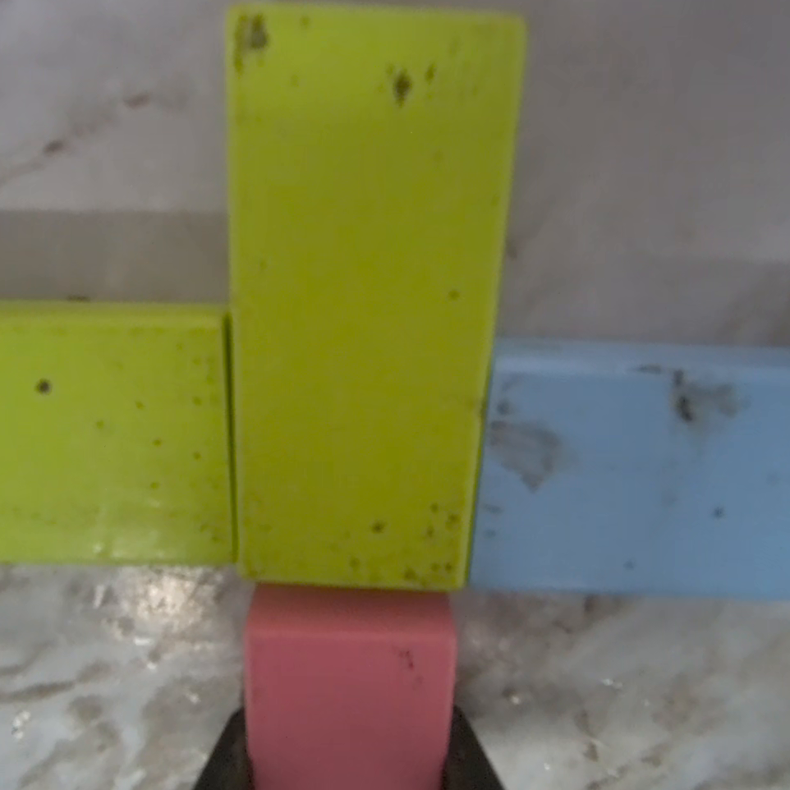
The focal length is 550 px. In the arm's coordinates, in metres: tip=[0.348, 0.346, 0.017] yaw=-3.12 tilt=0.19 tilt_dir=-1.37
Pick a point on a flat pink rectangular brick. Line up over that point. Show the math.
Flat pink rectangular brick: at (348, 661)
Spot straight below the gripper: (352, 740)
Gap right in the picture ~ 0.001 m
Gap up in the picture ~ 0.028 m
Picture right, in the arm's axes = (cos(yaw), sin(yaw)) = (cos(-3.12), sin(-3.12)) = (-1.000, -0.022)
Picture up, in the arm's axes = (-sin(yaw), cos(yaw)) = (0.022, -1.000)
Move = gap right * picture right + gap up * picture up = 0.001 * (-1.000, -0.022) + 0.028 * (0.022, -1.000) = (0.000, -0.028) m
Target = tip + move = (0.348, 0.346) + (0.000, -0.028) = (0.348, 0.318) m
Distance to move = sqrt(0.000**2 + (-0.028)**2) = 0.028 m
Already lined up (within 0.02 m)? 0.028 >= 0.02, so no
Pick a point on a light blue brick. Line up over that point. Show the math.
Light blue brick: at (730, 473)
Spot straight below the gripper: (352, 740)
Gap right in the picture ~ 0.046 m
Gap up in the picture ~ 0.052 m
Picture right, in the arm's axes = (cos(yaw), sin(yaw)) = (cos(-3.12), sin(-3.12)) = (-1.000, -0.022)
Picture up, in the arm's axes = (-sin(yaw), cos(yaw)) = (0.022, -1.000)
Move = gap right * picture right + gap up * picture up = 0.046 * (-1.000, -0.022) + 0.052 * (0.022, -1.000) = (-0.045, -0.053) m
Target = tip + move = (0.348, 0.346) + (-0.045, -0.053) = (0.303, 0.293) m
Distance to move = sqrt((-0.045)**2 + (-0.053)**2) = 0.070 m
Already lined up (within 0.02 m)? 0.070 >= 0.02, so no
